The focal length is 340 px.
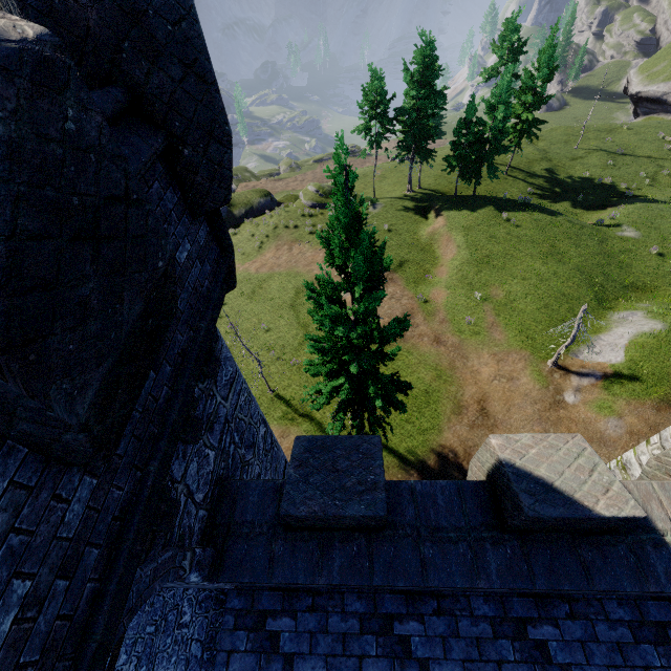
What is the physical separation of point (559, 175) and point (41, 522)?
165 feet

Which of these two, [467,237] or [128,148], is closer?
[128,148]

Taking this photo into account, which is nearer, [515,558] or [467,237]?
[515,558]

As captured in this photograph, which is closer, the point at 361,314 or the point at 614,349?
the point at 361,314

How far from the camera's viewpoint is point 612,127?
45062mm

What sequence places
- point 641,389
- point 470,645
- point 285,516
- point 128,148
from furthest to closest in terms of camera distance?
point 641,389, point 470,645, point 285,516, point 128,148

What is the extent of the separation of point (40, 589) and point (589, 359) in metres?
24.0

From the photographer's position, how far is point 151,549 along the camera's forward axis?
12.0ft

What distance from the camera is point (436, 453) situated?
17.3 m

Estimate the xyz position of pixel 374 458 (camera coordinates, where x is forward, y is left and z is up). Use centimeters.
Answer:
(483, -57, -177)

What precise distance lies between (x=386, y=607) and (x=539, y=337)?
20.3m

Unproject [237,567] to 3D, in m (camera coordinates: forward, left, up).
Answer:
(4.69, 1.37, -3.24)

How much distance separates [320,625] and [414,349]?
1853 cm

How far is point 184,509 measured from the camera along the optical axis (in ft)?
14.2

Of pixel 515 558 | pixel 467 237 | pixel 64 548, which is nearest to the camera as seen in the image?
pixel 64 548

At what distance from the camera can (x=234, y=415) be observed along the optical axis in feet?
20.2

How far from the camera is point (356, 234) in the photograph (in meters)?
8.85

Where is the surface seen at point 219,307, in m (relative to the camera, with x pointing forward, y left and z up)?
(4.59, 1.59, 0.38)

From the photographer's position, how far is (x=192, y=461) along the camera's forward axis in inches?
180

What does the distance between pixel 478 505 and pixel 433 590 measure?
1.91 m

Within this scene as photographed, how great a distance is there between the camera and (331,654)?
5.30 meters

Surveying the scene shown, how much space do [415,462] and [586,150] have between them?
47.3 m

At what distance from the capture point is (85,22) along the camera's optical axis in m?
2.43
